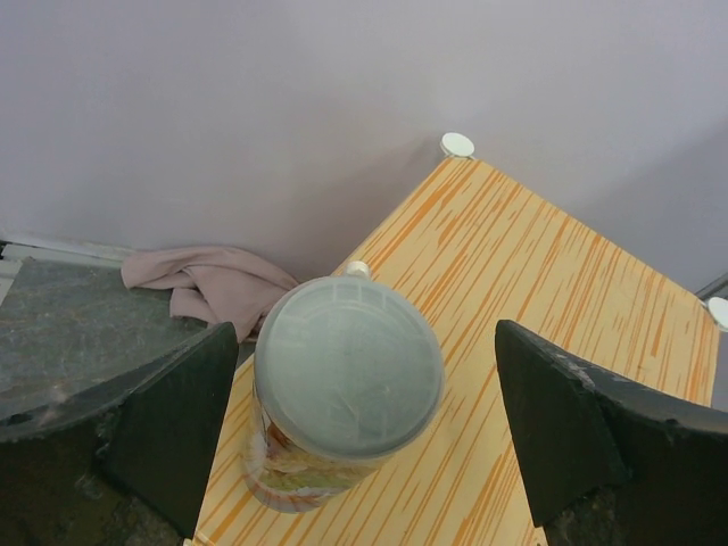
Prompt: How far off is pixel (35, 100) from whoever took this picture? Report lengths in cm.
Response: 46.4

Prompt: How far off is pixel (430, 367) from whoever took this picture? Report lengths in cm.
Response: 15.5

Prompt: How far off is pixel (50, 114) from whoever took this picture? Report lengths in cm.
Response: 47.7

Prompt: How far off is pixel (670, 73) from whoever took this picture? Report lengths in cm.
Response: 44.4

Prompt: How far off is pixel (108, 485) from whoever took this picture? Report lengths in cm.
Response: 7.9

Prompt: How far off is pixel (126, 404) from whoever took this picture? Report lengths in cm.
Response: 8.5

